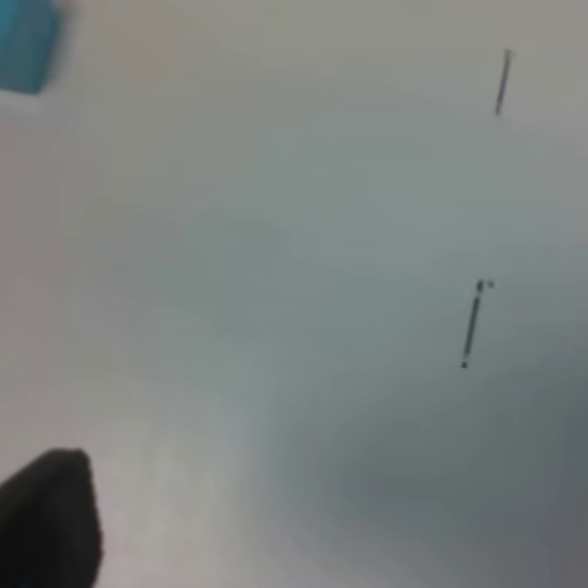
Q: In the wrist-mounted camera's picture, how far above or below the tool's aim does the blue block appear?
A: up by 5.1 cm
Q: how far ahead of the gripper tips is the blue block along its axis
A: ~22.7 cm
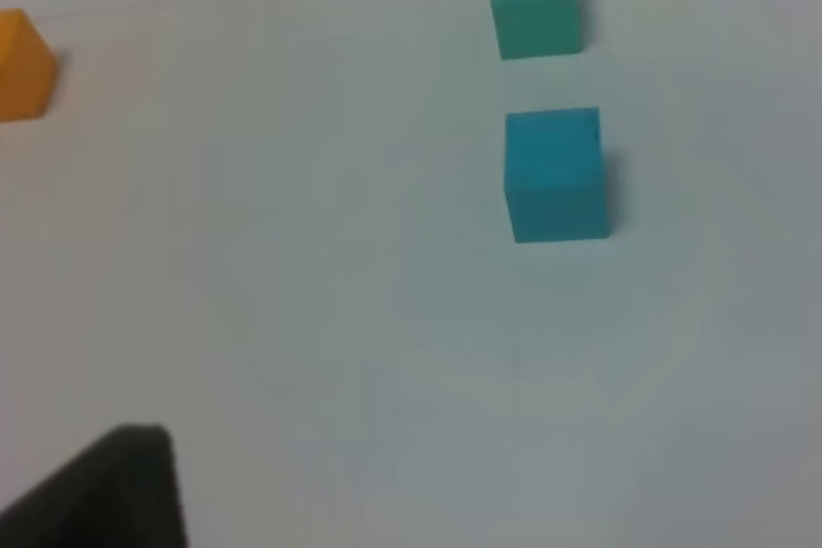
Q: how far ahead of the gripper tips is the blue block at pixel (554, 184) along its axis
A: ~25.0 cm
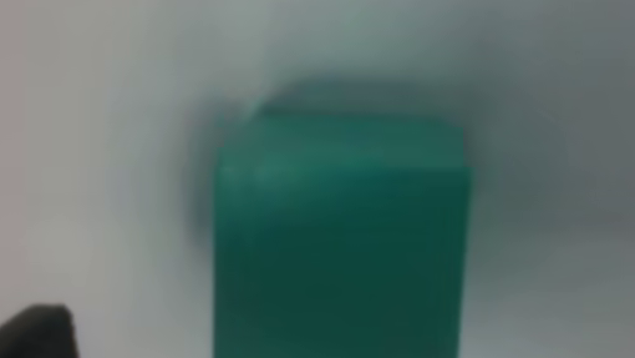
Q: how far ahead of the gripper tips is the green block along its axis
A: ~0.9 cm
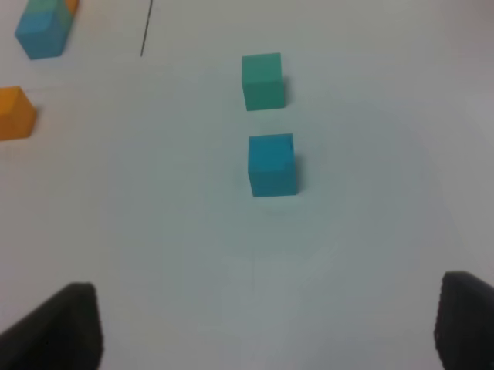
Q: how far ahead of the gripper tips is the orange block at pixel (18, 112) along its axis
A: ~34.4 cm
